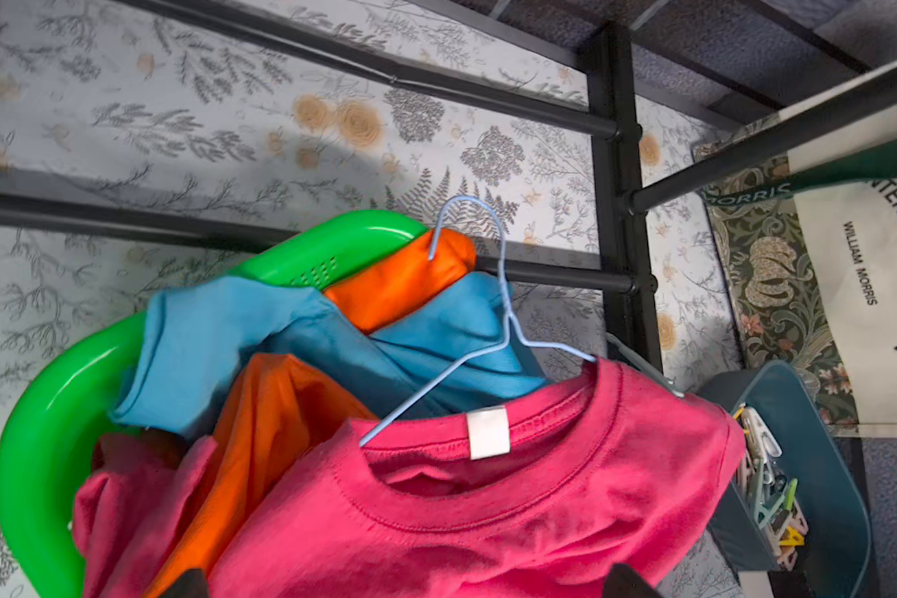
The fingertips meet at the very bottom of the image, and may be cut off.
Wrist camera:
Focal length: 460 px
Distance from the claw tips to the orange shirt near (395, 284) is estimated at 23 centimeters.
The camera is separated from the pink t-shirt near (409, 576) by 24 centimeters.
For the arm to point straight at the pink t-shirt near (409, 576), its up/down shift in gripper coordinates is 13 centimeters down.
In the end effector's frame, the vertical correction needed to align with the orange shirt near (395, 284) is 3 centimeters down.
